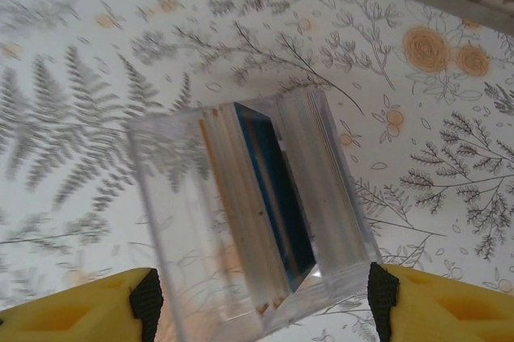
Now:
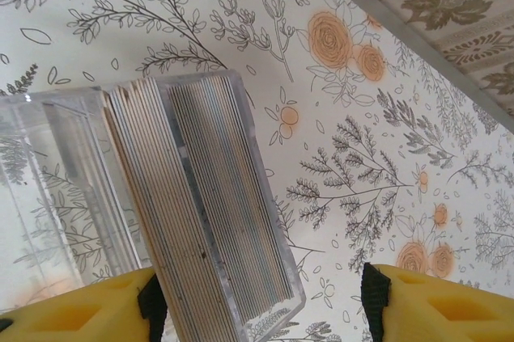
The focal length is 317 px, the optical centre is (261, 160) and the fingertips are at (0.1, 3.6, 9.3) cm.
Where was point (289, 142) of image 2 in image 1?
[397, 139]
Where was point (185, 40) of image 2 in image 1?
[304, 73]
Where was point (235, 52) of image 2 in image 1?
[342, 75]
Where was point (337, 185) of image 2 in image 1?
[450, 174]
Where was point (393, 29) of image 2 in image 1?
[496, 25]
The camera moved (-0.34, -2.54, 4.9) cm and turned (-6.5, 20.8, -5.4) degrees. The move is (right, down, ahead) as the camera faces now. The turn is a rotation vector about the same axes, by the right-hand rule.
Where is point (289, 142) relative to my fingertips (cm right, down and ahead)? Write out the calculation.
Match in image 1: (397, 139)
Lens distortion: small
With the camera's turn undone = (397, 139) rotated by (6.5, -20.8, 5.4) degrees = (278, 112)
Disparity in y = 112 - 142 = -30 px
Pixels from centre = 112 - 160 = -48 px
Depth = (focal length · move down - pixels from centre · move ahead) / disparity = (317 · (-2.54) - (-48) · 4.9) / (-30) = (-805.18 - (-235.2)) / (-30) = -569.98 / (-30) = 19.0 cm
Right of the camera = (x - centre x) · depth / focal length = (289 - 261) · 19.0 / 317 = 1.7 cm
Down from the camera = (y - centre y) · depth / focal length = (142 - 160) · 19.0 / 317 = -1.1 cm
From the fingertips = (right, down, depth) - fingertips = (1.7, -1.1, 19.0) - (0.1, 3.6, 9.3) = (1.6, -4.7, 9.7) cm
If I closed now, would that point be between the fingertips? no
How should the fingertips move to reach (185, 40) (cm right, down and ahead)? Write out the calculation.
Match in image 1: (304, 73)
Lens distortion: small
With the camera's turn undone = (304, 73) rotated by (6.5, -20.8, 5.4) degrees = (197, 30)
Disparity in x = 197 - 185 = 12 px
Pixels from centre = 197 - 261 = -64 px
Depth = (focal length · move right - pixels from centre · move ahead) / disparity = (317 · (-0.34) - (-64) · 4.9) / 12 = (-107.78 - (-313.6)) / 12 = 205.82 / 12 = 17.2 cm
Right of the camera = (x - centre x) · depth / focal length = (185 - 261) · 17.2 / 317 = -4.1 cm
Down from the camera = (y - centre y) · depth / focal length = (40 - 160) · 17.2 / 317 = -6.5 cm
From the fingertips = (right, down, depth) - fingertips = (-4.1, -6.5, 17.2) - (0.1, 3.6, 9.3) = (-4.2, -10.1, 7.9) cm
If I closed now, would that point be between the fingertips? no
